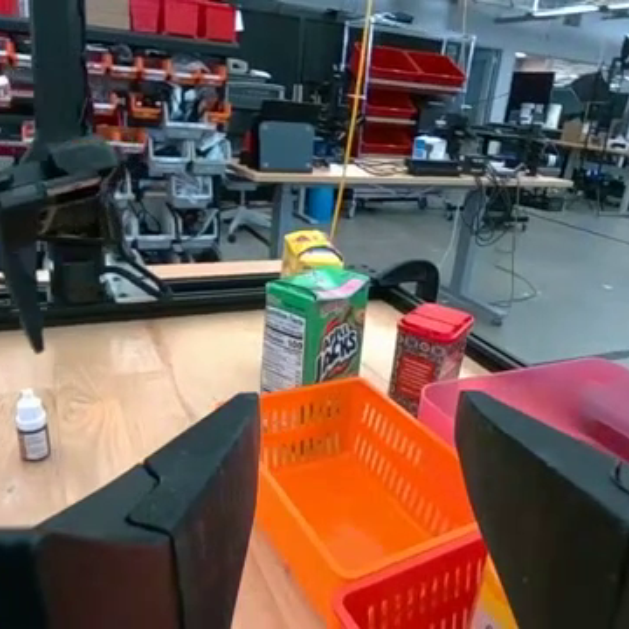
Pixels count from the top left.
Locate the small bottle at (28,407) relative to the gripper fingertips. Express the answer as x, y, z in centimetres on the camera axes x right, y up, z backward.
-18.8, -4.0, -25.6
